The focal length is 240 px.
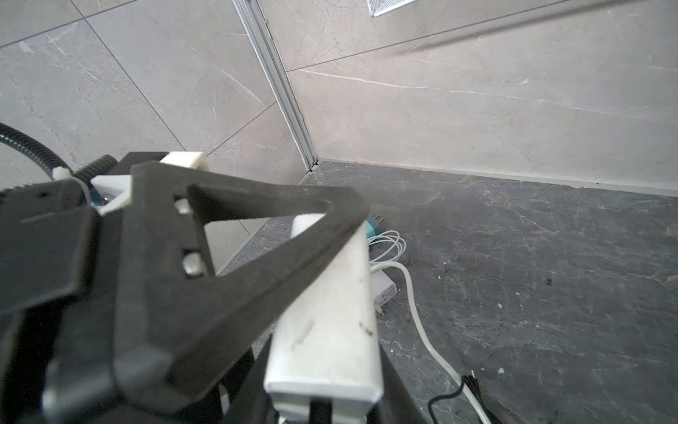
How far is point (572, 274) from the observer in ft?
0.93

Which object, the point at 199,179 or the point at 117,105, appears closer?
the point at 199,179

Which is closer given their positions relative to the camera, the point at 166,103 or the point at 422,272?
the point at 422,272

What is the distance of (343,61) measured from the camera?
1.557 feet

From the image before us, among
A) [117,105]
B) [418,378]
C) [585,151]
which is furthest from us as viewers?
[117,105]

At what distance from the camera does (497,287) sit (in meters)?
0.30

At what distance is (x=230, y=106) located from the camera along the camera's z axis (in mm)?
534

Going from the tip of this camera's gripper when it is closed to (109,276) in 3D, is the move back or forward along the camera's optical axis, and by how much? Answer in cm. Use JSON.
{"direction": "back", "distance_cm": 4.5}

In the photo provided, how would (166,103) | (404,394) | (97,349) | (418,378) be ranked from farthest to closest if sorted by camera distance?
(166,103) > (418,378) > (404,394) > (97,349)

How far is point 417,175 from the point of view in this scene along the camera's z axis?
0.50m

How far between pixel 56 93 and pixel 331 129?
48.9 centimetres

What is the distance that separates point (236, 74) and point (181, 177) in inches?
21.70

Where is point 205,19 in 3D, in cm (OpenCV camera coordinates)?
(-23.7, -35.4, 46.6)

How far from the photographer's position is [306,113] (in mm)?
630

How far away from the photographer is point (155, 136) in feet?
1.46

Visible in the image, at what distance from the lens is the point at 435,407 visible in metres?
0.25

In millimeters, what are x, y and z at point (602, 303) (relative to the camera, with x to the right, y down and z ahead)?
(299, 92, 256)

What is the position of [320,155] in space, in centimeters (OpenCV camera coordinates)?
(-1.8, -15.6, 70.6)

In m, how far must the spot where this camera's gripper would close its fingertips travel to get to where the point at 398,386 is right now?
0.04

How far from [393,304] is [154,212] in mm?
329

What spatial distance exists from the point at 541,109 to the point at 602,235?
0.17 meters

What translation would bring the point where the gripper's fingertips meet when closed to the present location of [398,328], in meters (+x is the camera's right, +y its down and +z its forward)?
(0.094, 0.091, 0.215)

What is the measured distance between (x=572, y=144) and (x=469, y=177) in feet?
0.45

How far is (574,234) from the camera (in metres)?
0.31

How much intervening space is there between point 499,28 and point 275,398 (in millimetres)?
441

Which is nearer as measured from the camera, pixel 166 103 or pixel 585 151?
pixel 585 151

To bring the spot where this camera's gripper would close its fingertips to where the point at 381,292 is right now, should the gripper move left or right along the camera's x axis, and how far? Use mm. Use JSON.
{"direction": "right", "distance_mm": 74}
